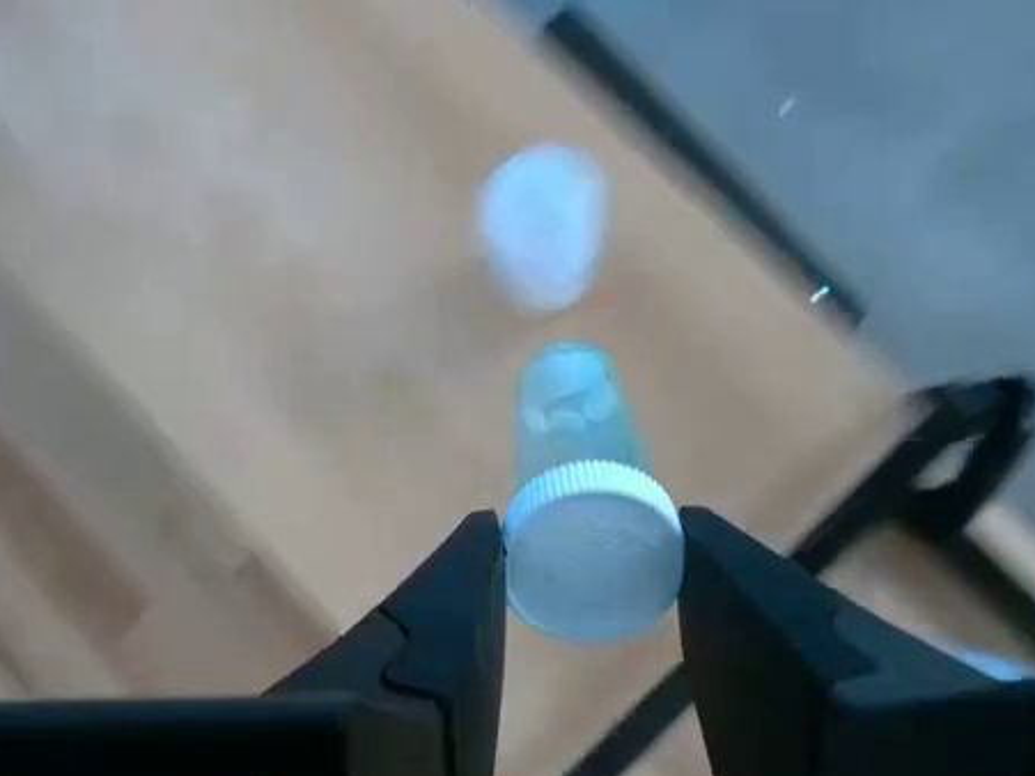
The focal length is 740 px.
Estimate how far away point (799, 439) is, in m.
0.26
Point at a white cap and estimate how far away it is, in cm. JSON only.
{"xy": [590, 526], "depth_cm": 9.6}
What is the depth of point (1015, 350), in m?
1.22
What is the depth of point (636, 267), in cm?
26.6
